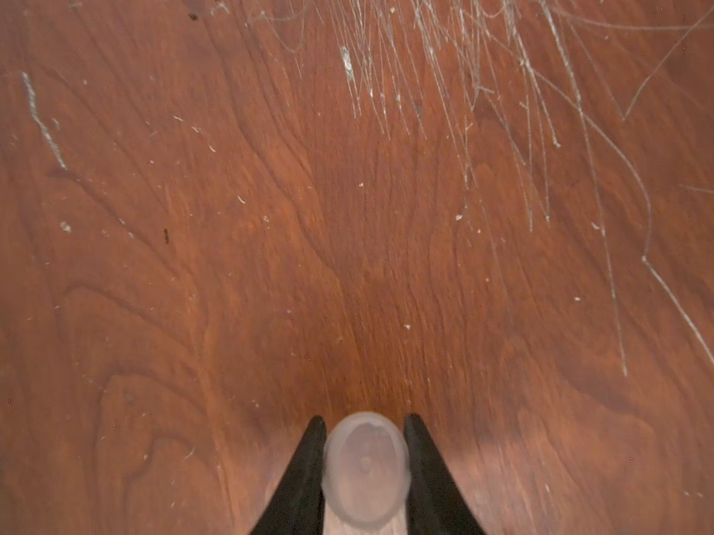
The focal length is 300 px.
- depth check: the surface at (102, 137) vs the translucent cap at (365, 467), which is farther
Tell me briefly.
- It's the surface at (102, 137).
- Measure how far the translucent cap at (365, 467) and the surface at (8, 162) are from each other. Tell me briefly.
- Close to 7.9 in.
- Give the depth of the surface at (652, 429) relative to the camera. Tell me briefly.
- Depth: 4.4 in.
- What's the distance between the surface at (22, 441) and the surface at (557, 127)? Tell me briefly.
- About 10.1 in.
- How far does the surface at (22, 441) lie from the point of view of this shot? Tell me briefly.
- Looks like 5.1 in.
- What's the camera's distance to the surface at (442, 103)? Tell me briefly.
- It's roughly 5.1 in from the lens.
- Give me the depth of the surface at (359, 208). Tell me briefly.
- Approximately 5.1 in.
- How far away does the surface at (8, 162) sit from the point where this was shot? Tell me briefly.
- 5.6 in or so.
